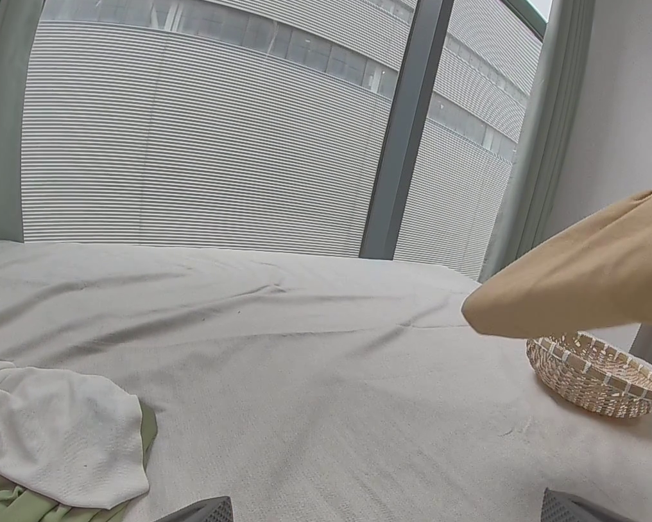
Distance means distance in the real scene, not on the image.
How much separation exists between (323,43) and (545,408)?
140.7 centimetres

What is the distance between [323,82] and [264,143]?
1.125 feet

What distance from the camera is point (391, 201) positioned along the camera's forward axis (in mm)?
1435

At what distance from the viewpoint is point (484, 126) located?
156.9 centimetres

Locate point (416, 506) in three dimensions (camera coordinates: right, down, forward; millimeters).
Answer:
(72, 204, 222)

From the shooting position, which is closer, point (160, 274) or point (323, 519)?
point (323, 519)

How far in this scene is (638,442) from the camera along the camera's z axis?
306 mm

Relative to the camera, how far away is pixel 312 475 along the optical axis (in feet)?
0.82

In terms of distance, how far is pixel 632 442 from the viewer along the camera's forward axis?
1.005ft

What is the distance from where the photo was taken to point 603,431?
33.4 cm

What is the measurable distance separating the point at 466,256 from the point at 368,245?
23.51 inches

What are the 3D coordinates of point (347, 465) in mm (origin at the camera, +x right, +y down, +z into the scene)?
(15, 184, 265)

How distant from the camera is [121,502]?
18.6cm

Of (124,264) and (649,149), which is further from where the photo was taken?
(649,149)

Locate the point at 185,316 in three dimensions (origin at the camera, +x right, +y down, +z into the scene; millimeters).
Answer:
(-222, 81, 508)

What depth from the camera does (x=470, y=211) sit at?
1655 mm

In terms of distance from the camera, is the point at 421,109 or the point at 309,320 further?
the point at 421,109

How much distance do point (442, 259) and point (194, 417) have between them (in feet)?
5.06

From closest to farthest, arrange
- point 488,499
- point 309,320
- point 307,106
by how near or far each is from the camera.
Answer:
point 488,499 → point 309,320 → point 307,106

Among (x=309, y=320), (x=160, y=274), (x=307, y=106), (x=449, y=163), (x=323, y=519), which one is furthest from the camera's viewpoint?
(x=449, y=163)

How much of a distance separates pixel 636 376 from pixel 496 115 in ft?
5.03

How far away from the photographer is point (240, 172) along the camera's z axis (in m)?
1.22

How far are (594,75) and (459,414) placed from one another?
2.35 m
